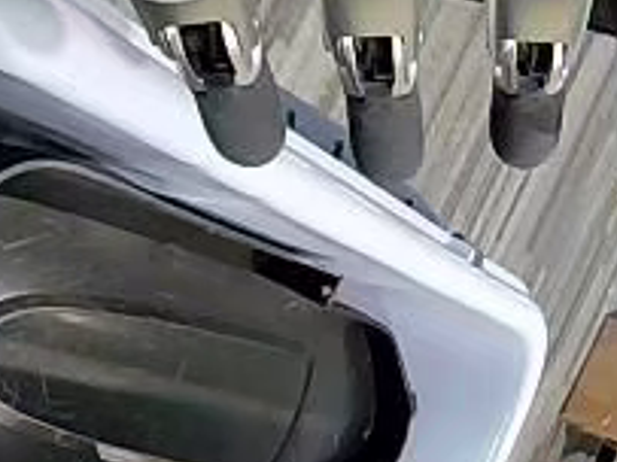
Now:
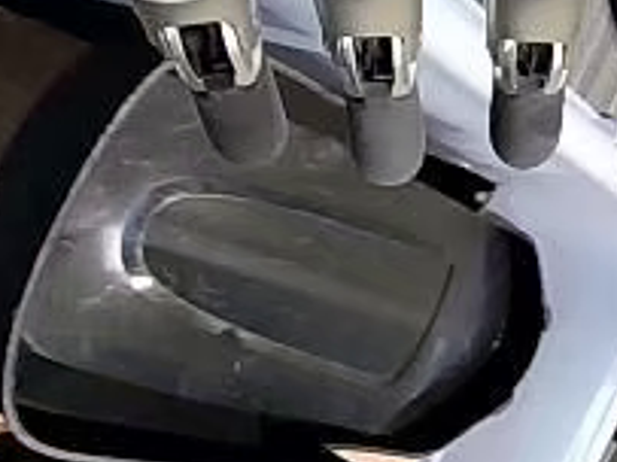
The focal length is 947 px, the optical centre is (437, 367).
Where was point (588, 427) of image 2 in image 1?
out of view
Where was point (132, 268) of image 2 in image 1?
out of view
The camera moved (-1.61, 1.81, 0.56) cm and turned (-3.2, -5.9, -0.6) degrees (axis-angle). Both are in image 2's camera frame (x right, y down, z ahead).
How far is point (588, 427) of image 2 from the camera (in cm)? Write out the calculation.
In image 1: out of view, so can't triangulate
Depth ≈ 48.1 cm
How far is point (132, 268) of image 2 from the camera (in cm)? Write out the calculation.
In image 1: out of view, so can't triangulate
Depth ≈ 29.0 cm
